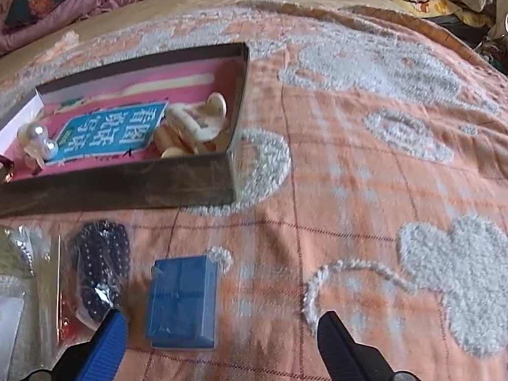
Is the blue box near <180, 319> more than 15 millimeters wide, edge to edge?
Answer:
Yes
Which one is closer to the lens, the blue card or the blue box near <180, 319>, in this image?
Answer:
blue box
